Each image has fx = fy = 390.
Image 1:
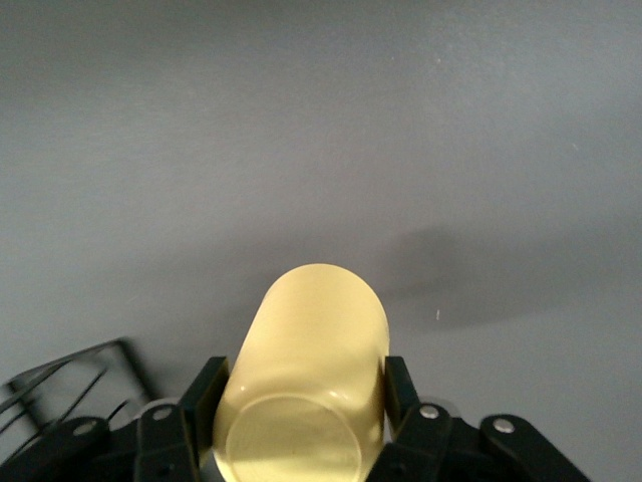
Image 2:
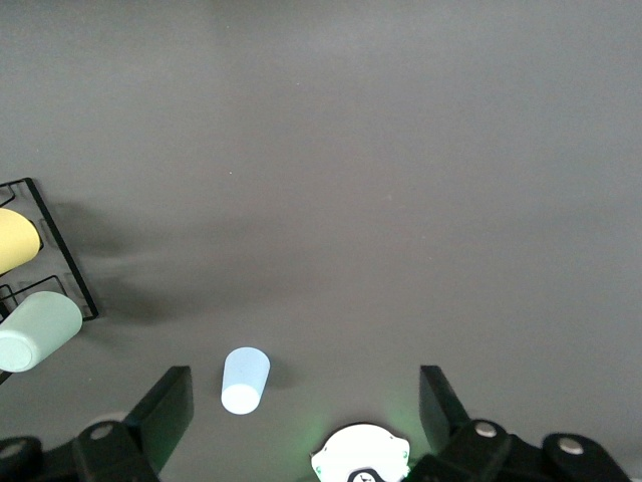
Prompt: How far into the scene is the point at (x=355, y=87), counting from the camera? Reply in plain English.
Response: Seen from the camera, the point at (x=355, y=87) lies at a depth of 51.7 cm.

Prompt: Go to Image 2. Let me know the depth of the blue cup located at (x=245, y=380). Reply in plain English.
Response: In camera coordinates, the blue cup located at (x=245, y=380) has a depth of 58.1 cm.

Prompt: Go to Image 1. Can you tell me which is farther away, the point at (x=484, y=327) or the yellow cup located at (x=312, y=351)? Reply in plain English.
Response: Between the point at (x=484, y=327) and the yellow cup located at (x=312, y=351), the more distant from the lens is the point at (x=484, y=327).

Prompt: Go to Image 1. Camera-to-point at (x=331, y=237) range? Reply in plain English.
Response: The distance between the lens and the point at (x=331, y=237) is 29.7 cm.

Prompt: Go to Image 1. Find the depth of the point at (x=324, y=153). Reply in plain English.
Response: The estimated depth of the point at (x=324, y=153) from the camera is 28.0 cm.

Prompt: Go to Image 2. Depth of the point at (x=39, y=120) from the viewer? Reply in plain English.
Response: The distance between the lens and the point at (x=39, y=120) is 50.7 cm.

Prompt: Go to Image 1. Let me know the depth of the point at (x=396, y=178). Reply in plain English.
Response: By my estimate, the point at (x=396, y=178) is 27.9 cm from the camera.

